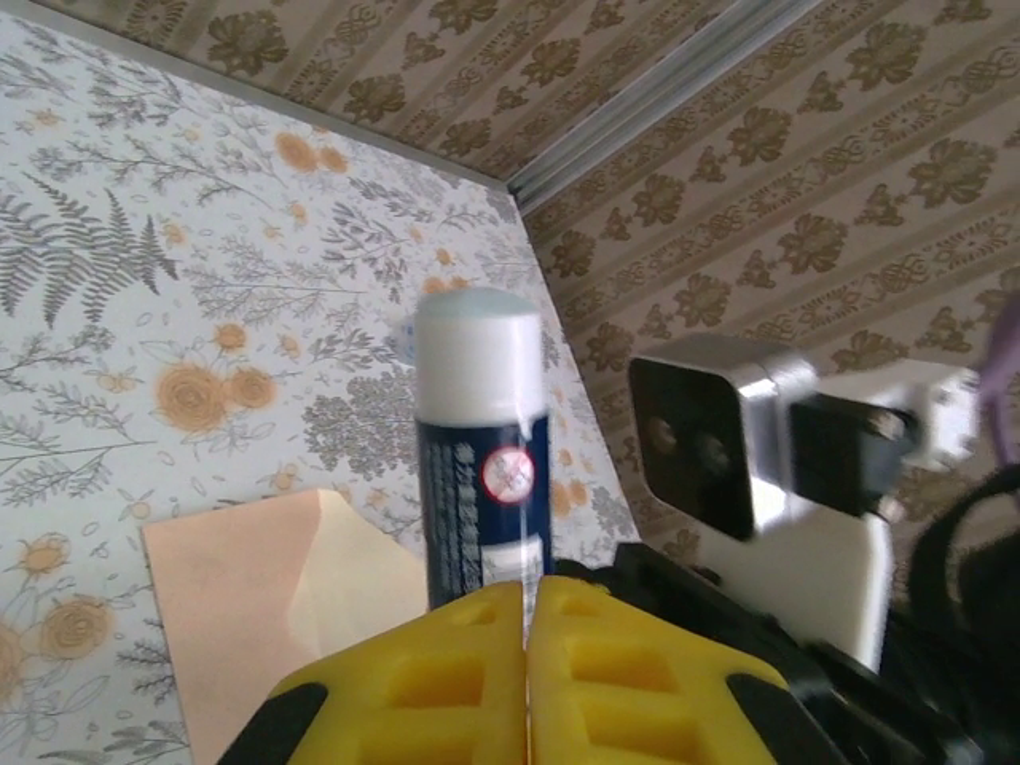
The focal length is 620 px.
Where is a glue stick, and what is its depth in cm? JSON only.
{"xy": [483, 415], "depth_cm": 10.7}
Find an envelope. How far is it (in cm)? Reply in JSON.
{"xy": [271, 585], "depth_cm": 37.7}
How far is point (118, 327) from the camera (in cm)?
37.2
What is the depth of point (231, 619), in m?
0.353
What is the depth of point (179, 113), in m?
0.470
